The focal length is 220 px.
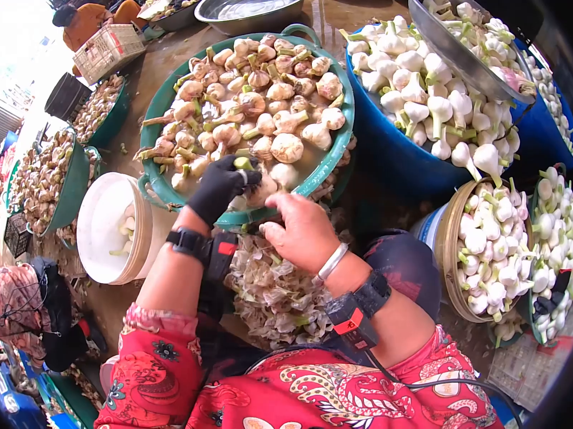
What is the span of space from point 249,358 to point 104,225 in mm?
624

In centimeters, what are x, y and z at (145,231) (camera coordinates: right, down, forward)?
(-32.9, 4.4, 44.0)

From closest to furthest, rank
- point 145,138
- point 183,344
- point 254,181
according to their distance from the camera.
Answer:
1. point 183,344
2. point 254,181
3. point 145,138

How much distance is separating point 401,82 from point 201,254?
0.509 meters

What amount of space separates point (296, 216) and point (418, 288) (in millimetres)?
190

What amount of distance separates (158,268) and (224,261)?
0.299 ft

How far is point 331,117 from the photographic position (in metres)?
0.388

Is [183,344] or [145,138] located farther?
[145,138]

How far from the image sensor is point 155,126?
49.4cm

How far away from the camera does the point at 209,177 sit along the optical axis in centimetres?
30.9

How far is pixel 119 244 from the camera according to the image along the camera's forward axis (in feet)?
1.957

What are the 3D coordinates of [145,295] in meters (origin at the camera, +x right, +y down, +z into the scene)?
(-0.168, 0.102, 0.214)

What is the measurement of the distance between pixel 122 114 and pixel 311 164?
117.8 cm

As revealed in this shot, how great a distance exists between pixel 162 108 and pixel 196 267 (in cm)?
49.8

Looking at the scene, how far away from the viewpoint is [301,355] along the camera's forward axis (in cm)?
32.1

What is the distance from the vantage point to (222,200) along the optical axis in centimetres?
32.0

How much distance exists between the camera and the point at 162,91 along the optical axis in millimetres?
483

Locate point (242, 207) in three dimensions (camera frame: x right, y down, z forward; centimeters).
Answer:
(-9.0, -1.4, 43.7)

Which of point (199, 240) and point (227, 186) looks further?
point (227, 186)

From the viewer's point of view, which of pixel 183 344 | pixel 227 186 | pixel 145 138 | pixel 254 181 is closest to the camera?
pixel 183 344

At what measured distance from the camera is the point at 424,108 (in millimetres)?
334

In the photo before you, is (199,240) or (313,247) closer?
(313,247)

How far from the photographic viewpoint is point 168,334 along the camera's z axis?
203mm
